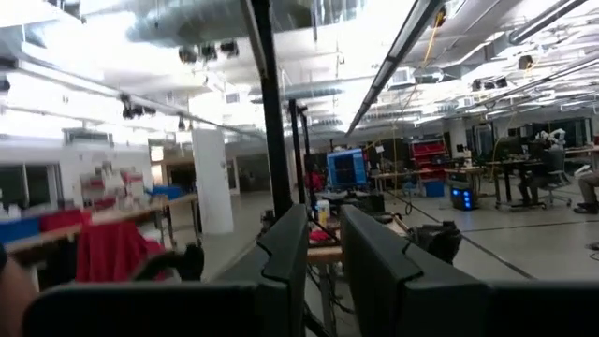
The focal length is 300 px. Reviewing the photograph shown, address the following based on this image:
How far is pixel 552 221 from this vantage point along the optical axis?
4.613m

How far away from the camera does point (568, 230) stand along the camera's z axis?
4124mm

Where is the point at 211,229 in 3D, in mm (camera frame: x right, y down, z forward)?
(-1616, 1205, 5680)

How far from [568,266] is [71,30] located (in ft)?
17.138

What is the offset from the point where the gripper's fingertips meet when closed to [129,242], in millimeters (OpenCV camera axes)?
(-1330, 587, 2247)

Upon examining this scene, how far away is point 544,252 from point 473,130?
9.553 feet

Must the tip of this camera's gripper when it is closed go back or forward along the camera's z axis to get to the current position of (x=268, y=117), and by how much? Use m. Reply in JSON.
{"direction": "forward", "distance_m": 0.606}

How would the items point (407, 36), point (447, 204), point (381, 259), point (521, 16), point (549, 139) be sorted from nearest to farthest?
point (381, 259), point (407, 36), point (521, 16), point (549, 139), point (447, 204)

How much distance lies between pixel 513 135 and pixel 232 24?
5.557 meters

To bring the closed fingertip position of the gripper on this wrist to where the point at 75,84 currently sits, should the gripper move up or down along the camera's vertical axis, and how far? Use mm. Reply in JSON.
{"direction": "up", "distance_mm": 807}

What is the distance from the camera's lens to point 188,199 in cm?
547.3

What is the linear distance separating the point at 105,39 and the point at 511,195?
267.79 inches

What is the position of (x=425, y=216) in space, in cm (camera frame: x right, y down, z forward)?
(240.9, 96.8, 571.7)

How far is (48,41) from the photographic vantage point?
2.641 meters

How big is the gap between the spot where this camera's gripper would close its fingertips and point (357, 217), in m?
0.018

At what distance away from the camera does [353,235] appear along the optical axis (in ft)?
0.298

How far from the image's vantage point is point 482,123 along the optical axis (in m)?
5.789

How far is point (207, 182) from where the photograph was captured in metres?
5.649

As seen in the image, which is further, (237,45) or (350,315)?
(237,45)

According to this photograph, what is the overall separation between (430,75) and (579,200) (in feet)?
10.792

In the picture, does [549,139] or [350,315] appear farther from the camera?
[549,139]

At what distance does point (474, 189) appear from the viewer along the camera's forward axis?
19.927ft

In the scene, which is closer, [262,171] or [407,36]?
[407,36]

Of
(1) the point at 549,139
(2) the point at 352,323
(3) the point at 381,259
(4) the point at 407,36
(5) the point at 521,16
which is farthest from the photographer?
(1) the point at 549,139

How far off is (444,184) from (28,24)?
6681mm

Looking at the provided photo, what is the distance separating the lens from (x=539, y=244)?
3780mm

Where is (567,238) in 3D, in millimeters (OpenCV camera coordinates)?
(3475, 938, 3869)
